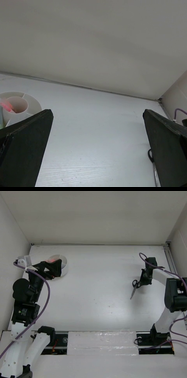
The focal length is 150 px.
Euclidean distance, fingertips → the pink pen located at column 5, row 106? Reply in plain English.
It measures 34.3 cm.
